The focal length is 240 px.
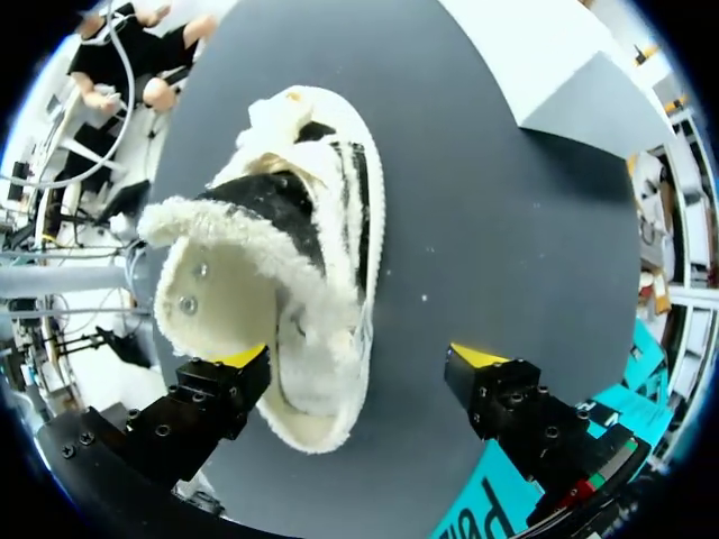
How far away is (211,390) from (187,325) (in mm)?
46

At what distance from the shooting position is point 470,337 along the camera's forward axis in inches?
6.85

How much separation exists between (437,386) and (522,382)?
0.418 feet

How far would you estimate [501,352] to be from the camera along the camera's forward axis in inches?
6.81

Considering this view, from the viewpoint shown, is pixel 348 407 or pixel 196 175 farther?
pixel 196 175

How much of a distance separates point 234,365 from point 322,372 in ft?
0.320

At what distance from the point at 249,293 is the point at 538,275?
0.769ft

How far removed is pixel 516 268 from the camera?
0.173 metres

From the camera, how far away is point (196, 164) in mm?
181

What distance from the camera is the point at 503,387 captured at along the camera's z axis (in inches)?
2.47

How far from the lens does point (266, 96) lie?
0.179 metres

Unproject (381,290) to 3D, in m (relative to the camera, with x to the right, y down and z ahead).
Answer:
(0.017, 0.018, 0.175)

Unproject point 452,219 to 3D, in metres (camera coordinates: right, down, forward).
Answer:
(0.073, -0.036, 0.175)

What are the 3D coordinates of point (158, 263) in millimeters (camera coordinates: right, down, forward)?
(-206, -2, 182)

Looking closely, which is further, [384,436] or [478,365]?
[384,436]

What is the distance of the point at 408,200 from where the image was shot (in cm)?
17.5

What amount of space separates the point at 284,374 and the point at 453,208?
0.612ft

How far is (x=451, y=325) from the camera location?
17.5 centimetres

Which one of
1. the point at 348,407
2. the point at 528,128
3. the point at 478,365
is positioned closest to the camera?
the point at 478,365

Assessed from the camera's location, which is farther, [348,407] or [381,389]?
[381,389]

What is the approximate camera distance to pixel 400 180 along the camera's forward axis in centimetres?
17.6

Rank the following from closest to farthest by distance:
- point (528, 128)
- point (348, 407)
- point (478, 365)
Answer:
point (478, 365), point (348, 407), point (528, 128)

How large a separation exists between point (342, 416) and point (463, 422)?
13.1cm
